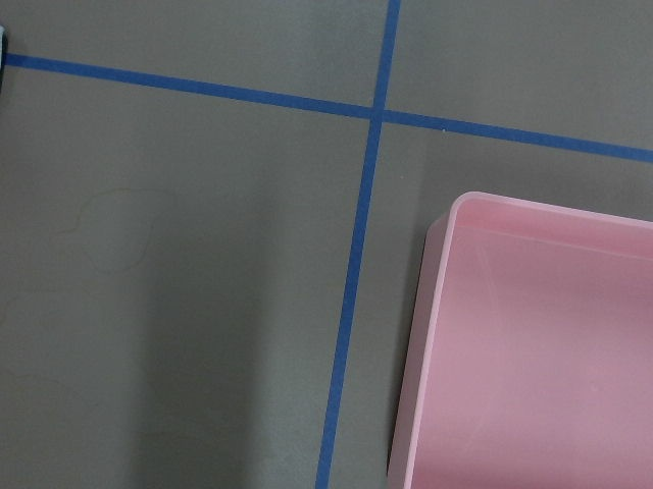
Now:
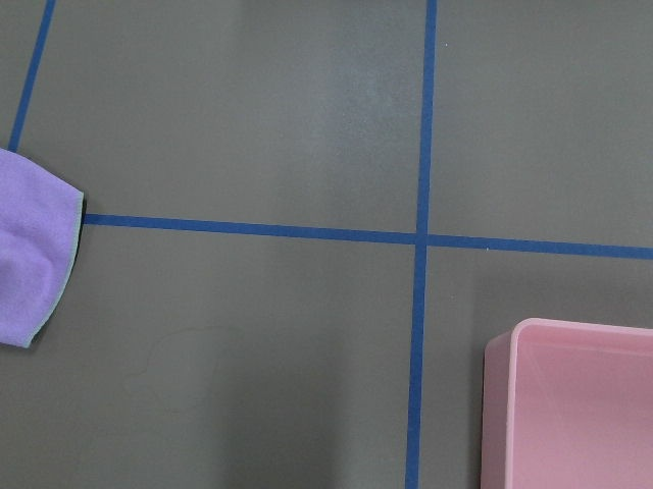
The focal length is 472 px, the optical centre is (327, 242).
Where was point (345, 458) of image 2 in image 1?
[278, 327]
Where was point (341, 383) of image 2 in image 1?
[280, 255]
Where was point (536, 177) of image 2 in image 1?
[505, 58]
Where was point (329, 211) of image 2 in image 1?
[281, 74]
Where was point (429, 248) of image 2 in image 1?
[384, 124]
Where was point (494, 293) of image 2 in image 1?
[444, 177]
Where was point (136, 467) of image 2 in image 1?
[65, 323]
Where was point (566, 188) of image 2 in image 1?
[534, 73]
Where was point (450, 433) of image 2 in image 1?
[383, 309]
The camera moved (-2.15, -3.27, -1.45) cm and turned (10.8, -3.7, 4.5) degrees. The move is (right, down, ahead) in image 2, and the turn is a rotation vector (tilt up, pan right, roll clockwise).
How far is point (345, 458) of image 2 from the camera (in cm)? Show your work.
In image 1: (278, 327)
Lens distortion: small
Corrected for the turn = (278, 327) rotated by (-10.8, 3.7, -4.5) degrees = (318, 425)
Disparity in y = 425 - 458 = -33 px
Pixels from centre = 425 - 242 = 183 px
Depth = (focal length * move down - pixels from centre * move ahead) / disparity = (472 * (-3.27) - 183 * (-1.45)) / (-33) = (-1543.44 - (-265.35)) / (-33) = -1278.09 / (-33) = 38.7 cm
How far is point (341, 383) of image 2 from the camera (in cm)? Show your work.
In image 1: (280, 255)
Lens distortion: small
Corrected for the turn = (280, 255) rotated by (-10.8, 3.7, -4.5) degrees = (315, 348)
Disparity in y = 348 - 383 = -35 px
Pixels from centre = 348 - 242 = 106 px
Depth = (focal length * move down - pixels from centre * move ahead) / disparity = (472 * (-3.27) - 106 * (-1.45)) / (-35) = (-1543.44 - (-153.7)) / (-35) = -1389.74 / (-35) = 39.7 cm
